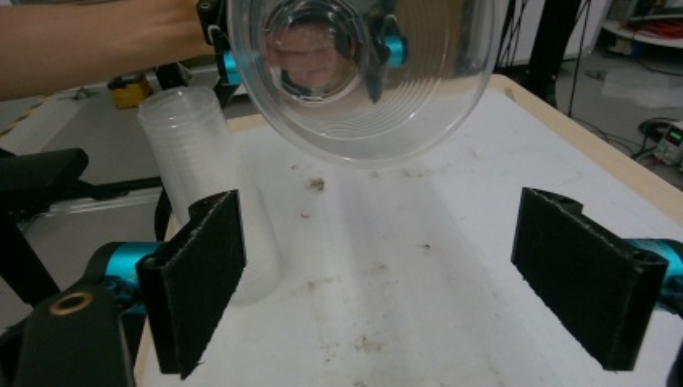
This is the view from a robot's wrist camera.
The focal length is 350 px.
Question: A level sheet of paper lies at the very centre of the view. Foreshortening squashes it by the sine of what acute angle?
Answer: Roughly 40°.

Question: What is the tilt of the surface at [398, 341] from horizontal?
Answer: Roughly 0°.

